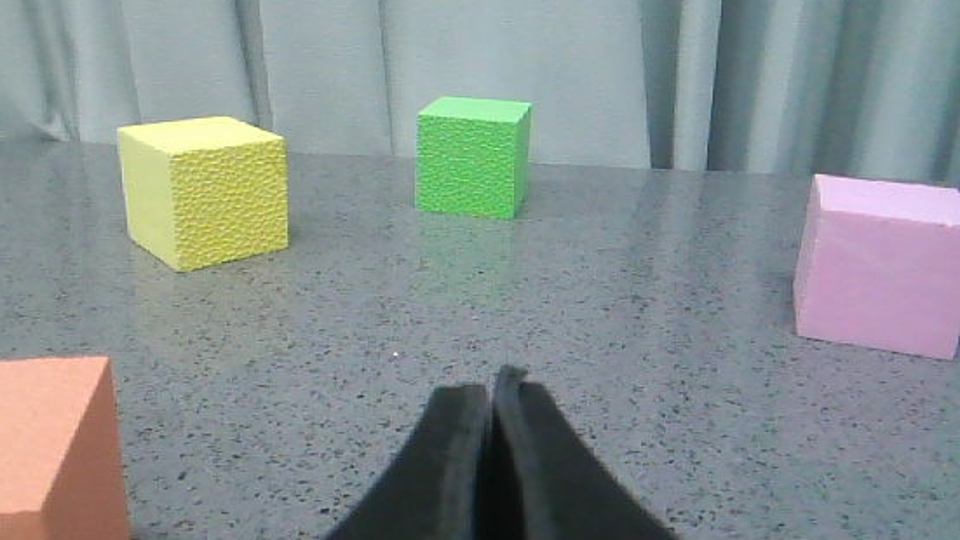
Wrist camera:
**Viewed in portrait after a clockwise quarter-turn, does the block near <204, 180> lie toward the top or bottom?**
top

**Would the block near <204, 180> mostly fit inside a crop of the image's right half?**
no

